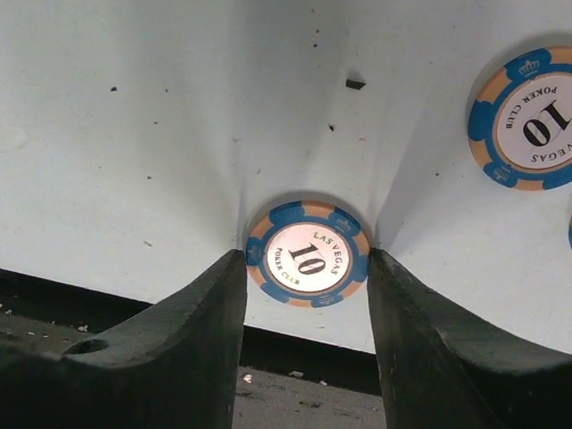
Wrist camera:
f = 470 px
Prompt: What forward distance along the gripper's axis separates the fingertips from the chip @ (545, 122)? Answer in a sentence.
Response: Looking down the gripper's axis, the fingertips are behind the chip @ (545, 122) by 15 mm.

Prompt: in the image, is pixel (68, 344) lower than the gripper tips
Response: Yes.

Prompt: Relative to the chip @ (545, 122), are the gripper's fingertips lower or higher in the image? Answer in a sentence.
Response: The gripper's fingertips are lower in the image.

